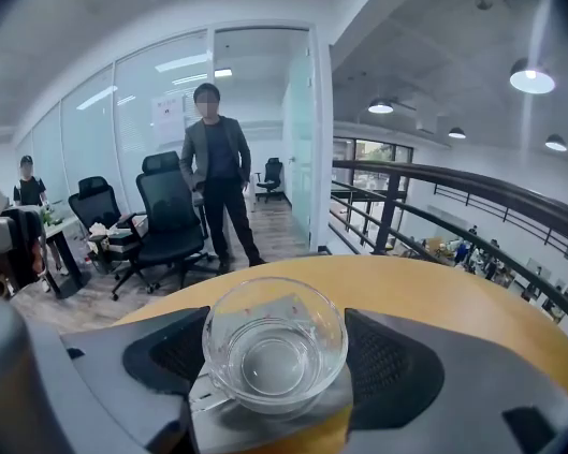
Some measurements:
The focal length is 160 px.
Question: What's the camera's distance to the point at (267, 166)?
Answer: About 13 ft

Question: What is the distance between the camera and the standing person at pixel (214, 175)?
Answer: About 4 ft

Question: Could you check if the point at (187, 178) is closer to the camera than 8 ft?
Answer: Yes

